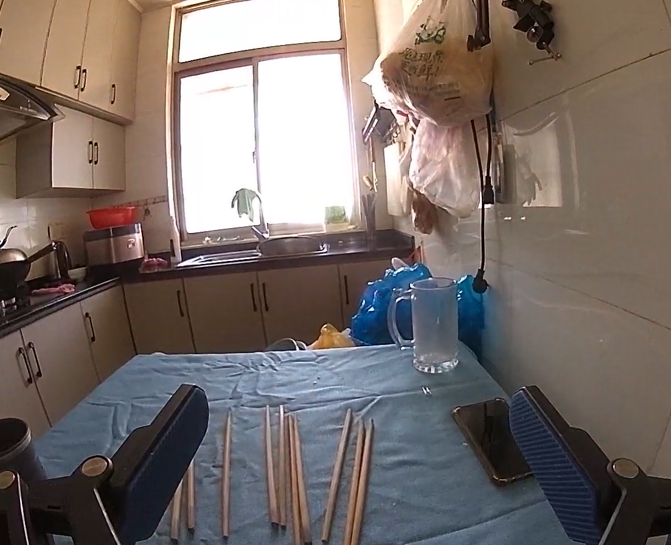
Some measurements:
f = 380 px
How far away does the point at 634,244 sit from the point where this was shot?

Estimated at 34 cm.

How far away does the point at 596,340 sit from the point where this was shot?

Estimated at 42 cm.

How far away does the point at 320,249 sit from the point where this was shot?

Estimated at 183 cm.

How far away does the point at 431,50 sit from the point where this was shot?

Estimated at 61 cm.

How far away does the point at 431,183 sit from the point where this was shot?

Estimated at 84 cm.

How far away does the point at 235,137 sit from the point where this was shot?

Estimated at 221 cm.

